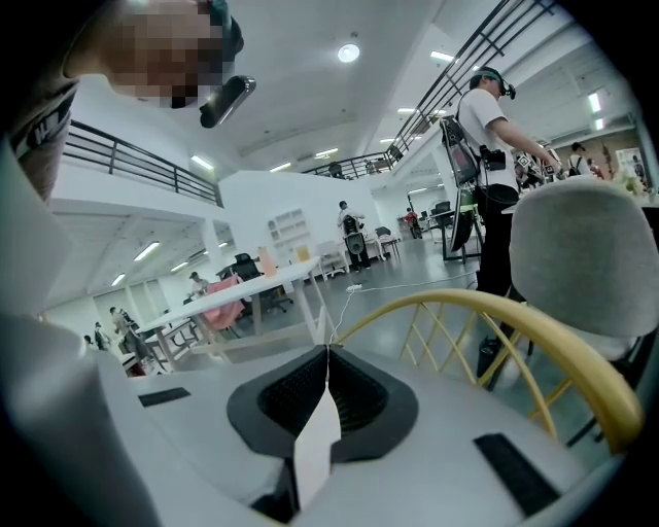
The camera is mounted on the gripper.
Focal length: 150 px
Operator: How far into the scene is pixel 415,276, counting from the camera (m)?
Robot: The photo places pixel 415,276 at a depth of 2.03m.
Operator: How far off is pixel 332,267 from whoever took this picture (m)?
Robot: Measured from the camera, pixel 332,267 is 3.72m away.
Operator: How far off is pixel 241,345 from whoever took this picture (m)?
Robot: From the viewpoint of this photo, pixel 241,345 is 0.77m away.
